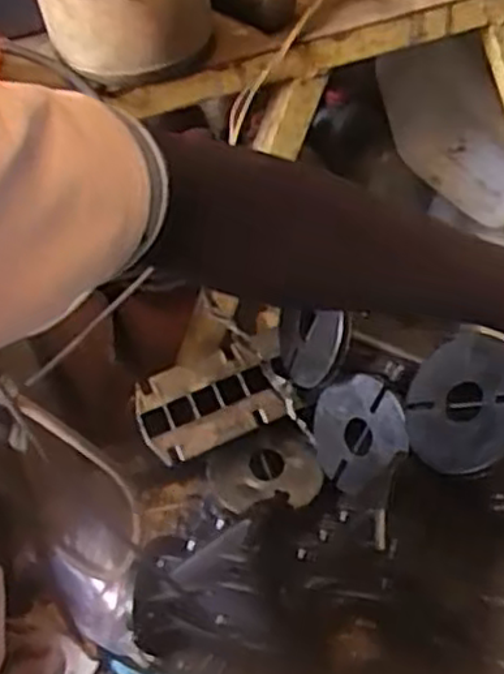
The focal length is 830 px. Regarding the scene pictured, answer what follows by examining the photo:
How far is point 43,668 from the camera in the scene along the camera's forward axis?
19.08 inches

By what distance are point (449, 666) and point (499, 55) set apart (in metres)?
0.550

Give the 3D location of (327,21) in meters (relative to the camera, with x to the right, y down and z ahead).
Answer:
(0.062, -0.256, 0.670)

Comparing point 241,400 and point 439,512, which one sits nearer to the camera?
point 439,512

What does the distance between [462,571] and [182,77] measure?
1.479 feet

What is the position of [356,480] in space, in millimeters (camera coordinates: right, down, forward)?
(97, 133, 777)

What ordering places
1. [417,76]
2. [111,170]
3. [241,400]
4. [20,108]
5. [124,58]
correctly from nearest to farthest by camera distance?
1. [20,108]
2. [111,170]
3. [124,58]
4. [241,400]
5. [417,76]

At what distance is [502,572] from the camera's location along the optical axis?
26.40 inches

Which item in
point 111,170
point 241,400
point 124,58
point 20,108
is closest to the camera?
point 20,108

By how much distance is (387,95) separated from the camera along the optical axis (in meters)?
0.940

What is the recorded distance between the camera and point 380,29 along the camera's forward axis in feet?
2.233

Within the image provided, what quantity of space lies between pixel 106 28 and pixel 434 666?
1.959 feet

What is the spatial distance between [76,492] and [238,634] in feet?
0.726

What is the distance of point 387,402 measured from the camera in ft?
2.446

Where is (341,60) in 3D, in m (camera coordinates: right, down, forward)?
(0.074, -0.227, 0.679)

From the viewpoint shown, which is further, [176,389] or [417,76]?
[417,76]

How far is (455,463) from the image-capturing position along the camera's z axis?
2.142 ft

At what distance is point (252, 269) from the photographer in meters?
0.480

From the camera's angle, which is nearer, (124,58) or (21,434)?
(124,58)

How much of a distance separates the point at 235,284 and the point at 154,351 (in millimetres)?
531

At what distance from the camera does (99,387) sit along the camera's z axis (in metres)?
0.936

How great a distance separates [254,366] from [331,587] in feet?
0.743

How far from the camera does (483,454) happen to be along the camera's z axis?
64.3cm
